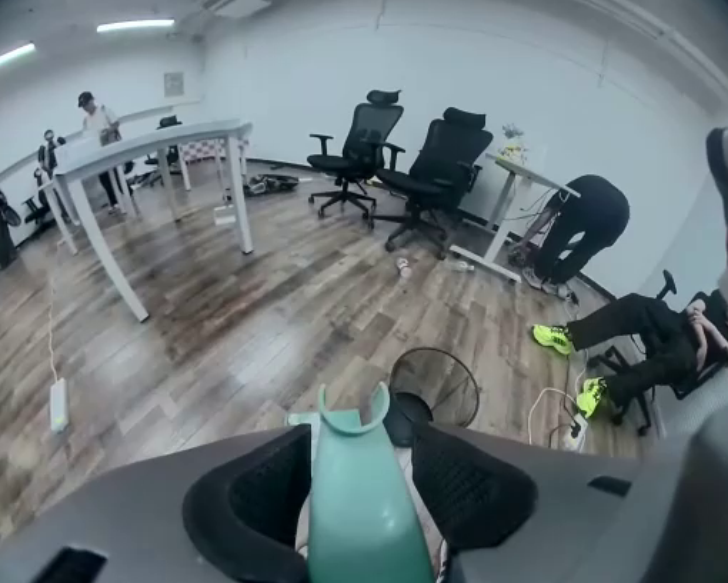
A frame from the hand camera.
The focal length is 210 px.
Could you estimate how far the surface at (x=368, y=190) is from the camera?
2.63 metres
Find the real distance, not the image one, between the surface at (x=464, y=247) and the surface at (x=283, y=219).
1.53 metres
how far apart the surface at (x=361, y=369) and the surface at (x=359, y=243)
0.97 metres
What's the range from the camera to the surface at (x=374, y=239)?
1.61 metres
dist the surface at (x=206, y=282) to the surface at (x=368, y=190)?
2.21 metres
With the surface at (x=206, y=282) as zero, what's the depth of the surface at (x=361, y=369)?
-0.25 metres
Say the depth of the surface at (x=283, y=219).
1.69 metres
